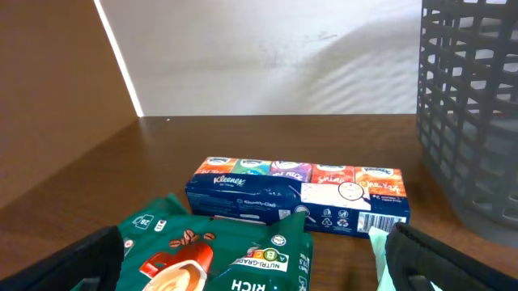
Is the blue tissue multipack offset to the right relative to the end effector? Yes.
Ignoring horizontal offset, is the blue tissue multipack down or up from the green packet in the frame? Up.
In the frame, is the green packet left or right of the gripper jaws? Left.
After the gripper moves 8 centimeters in its pointing direction, are the fingertips beyond the point level with the blue tissue multipack? No.
